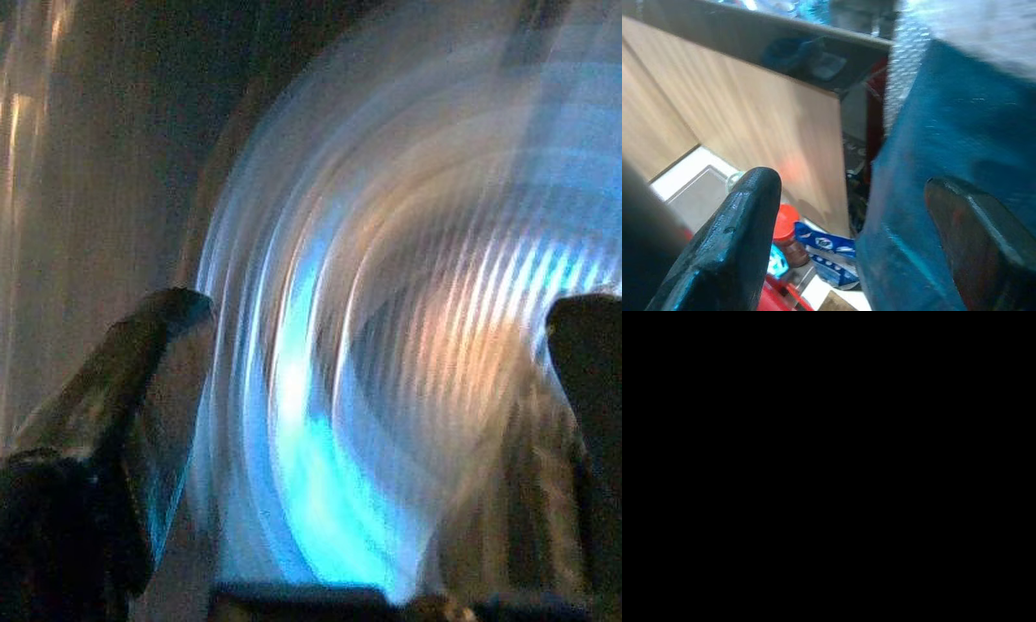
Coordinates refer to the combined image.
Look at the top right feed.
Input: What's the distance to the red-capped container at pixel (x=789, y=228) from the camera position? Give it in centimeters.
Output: 77.5 cm.
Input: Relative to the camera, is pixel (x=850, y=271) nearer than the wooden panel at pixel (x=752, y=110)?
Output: No.
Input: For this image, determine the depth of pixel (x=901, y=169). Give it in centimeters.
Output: 24.4 cm.
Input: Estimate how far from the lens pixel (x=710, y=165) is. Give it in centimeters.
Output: 128.1 cm.
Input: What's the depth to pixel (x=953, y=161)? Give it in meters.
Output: 0.180 m.
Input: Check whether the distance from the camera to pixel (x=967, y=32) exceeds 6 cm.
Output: Yes.
